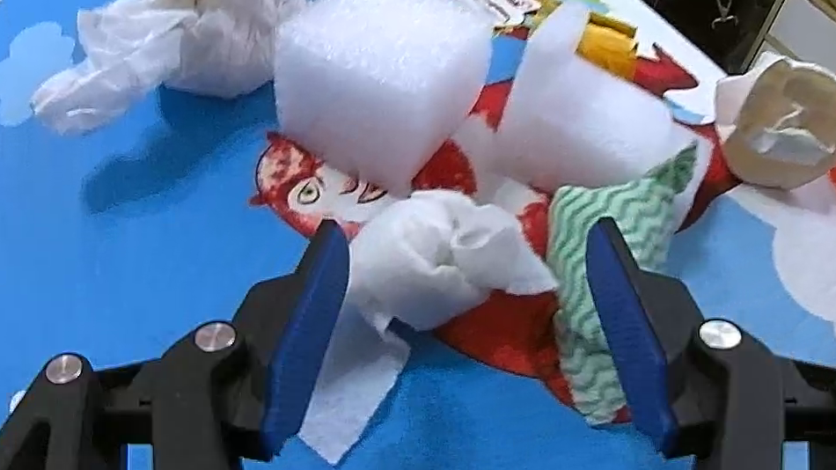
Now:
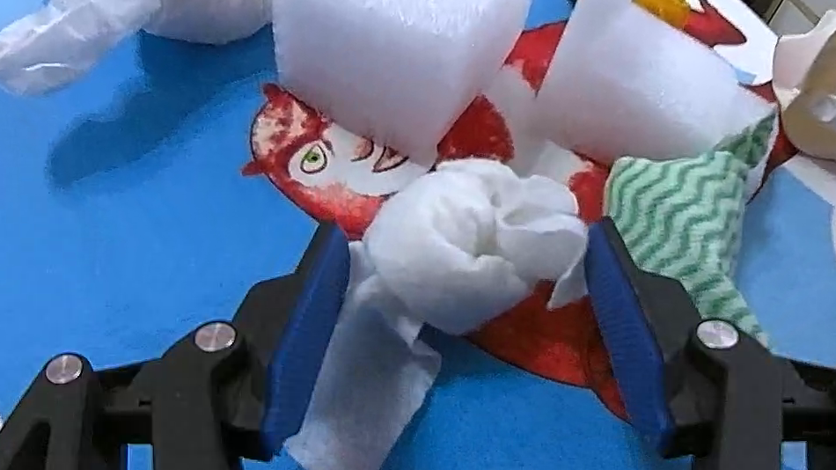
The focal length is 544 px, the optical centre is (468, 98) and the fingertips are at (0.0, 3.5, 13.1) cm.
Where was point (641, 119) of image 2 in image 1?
[581, 156]
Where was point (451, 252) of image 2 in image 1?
[416, 259]
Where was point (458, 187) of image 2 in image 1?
[425, 210]
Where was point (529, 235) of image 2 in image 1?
[478, 252]
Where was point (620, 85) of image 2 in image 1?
[562, 128]
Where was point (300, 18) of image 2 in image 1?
[296, 77]
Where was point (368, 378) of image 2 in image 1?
[350, 365]
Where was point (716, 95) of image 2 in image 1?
[650, 133]
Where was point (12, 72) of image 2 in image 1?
[56, 116]
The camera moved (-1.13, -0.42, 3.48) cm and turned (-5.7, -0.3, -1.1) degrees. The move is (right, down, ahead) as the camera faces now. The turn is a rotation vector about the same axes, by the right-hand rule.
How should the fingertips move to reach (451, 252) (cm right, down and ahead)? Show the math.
In image 1: (416, 259)
Lens distortion: small
Without the rotation = (416, 259) rotated by (5.7, 0.3, 1.1) degrees = (418, 201)
Disparity in y = 201 - 252 = -51 px
Pixels from centre = 201 - 98 = 103 px
Depth = (focal length · move down - pixels from centre · move ahead) / disparity = (544 · (-0.42) - 103 · 3.48) / (-51) = (-228.48 - 358.44) / (-51) = -586.92 / (-51) = 11.5 cm
Right of the camera = (x - centre x) · depth / focal length = (451 - 468) · 11.5 / 544 = -0.4 cm
Down from the camera = (y - centre y) · depth / focal length = (252 - 98) · 11.5 / 544 = 3.3 cm
Offset = (right, down, depth) - fingertips = (-0.4, 3.3, 11.5) - (0.0, 3.5, 13.1) = (-0.4, -0.2, -1.6) cm
If I closed now, would that point be between the fingertips? yes
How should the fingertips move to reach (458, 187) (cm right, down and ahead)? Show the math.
In image 1: (425, 210)
Lens distortion: small
Without the rotation = (425, 210) rotated by (5.7, 0.3, 1.1) degrees = (427, 154)
Disparity in y = 154 - 187 = -33 px
Pixels from centre = 154 - 98 = 56 px
Depth = (focal length · move down - pixels from centre · move ahead) / disparity = (544 · (-0.42) - 56 · 3.48) / (-33) = (-228.48 - 194.88) / (-33) = -423.36 / (-33) = 12.8 cm
Right of the camera = (x - centre x) · depth / focal length = (458 - 468) · 12.8 / 544 = -0.2 cm
Down from the camera = (y - centre y) · depth / focal length = (187 - 98) · 12.8 / 544 = 2.1 cm
Offset = (right, down, depth) - fingertips = (-0.2, 2.1, 12.8) - (0.0, 3.5, 13.1) = (-0.2, -1.4, -0.3) cm
If I closed now, would that point be between the fingertips? maybe
